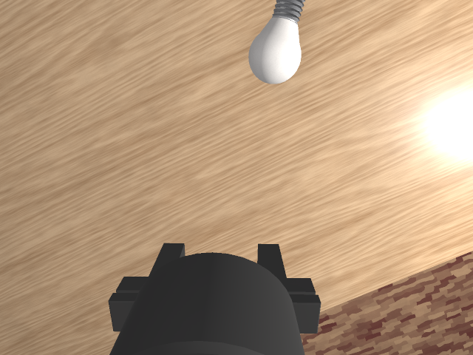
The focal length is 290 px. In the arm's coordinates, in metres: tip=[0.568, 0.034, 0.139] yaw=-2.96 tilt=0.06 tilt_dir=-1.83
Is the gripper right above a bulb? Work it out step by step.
Bulb: at (278, 44)
Where the gripper would land: (226, 177)
Offset right in the image ~ 0.047 m
Offset up in the image ~ 0.133 m
Image right, in the arm's axes = (cos(yaw), sin(yaw)) = (cos(-2.96), sin(-2.96)) = (-0.984, -0.181)
Image up, in the arm's axes = (-sin(yaw), cos(yaw)) = (0.181, -0.984)
Move = offset right * image right + offset up * image up = 0.047 * (-0.984, -0.181) + 0.133 * (0.181, -0.984) = (-0.022, -0.139) m
Goal = tip + move = (0.568, 0.034) + (-0.022, -0.139) = (0.546, -0.105) m
Length of the move = sqrt((-0.022)**2 + (-0.139)**2) = 0.141 m
Lined up (within 0.02 m)? 0.141 >= 0.02, so no
